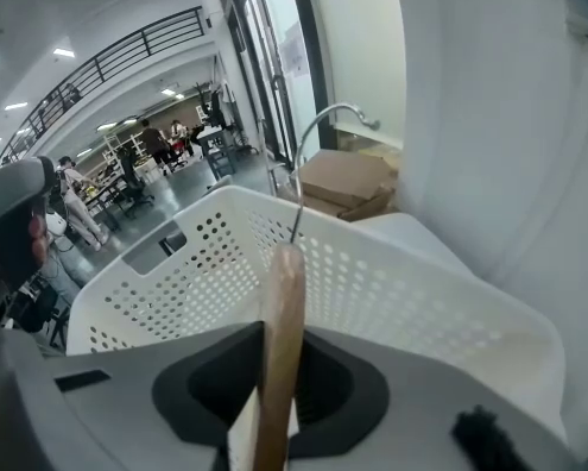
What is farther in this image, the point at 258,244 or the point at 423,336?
the point at 258,244

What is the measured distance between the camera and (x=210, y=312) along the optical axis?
0.279 meters

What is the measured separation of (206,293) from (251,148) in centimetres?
378.2

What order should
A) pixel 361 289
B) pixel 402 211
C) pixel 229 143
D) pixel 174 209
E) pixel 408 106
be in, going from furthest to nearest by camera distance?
pixel 229 143
pixel 174 209
pixel 402 211
pixel 408 106
pixel 361 289

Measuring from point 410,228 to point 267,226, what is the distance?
38.4 cm

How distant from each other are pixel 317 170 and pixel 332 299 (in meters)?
0.477

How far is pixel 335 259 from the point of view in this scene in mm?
163

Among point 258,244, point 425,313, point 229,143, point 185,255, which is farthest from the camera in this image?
point 229,143

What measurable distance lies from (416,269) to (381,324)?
84 millimetres

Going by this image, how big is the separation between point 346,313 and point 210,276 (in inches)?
7.94

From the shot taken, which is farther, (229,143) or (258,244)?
(229,143)

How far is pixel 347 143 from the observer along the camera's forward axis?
136.5 centimetres

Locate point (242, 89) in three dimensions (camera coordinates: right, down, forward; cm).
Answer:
(-90.2, -274.3, 274.2)

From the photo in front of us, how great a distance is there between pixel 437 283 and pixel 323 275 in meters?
0.110

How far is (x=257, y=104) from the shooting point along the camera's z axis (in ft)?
9.031

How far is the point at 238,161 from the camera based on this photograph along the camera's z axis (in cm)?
334.5

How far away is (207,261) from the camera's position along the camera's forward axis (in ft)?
0.811

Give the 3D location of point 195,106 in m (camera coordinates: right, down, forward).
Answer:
(-2.672, -3.631, 3.932)

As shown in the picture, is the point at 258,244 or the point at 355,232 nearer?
the point at 355,232

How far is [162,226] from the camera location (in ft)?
0.612

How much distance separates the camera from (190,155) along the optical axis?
447.3 cm

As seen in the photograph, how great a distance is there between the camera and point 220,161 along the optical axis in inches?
121.45

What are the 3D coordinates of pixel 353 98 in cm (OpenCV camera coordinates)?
(38.1, -84.1, 93.5)
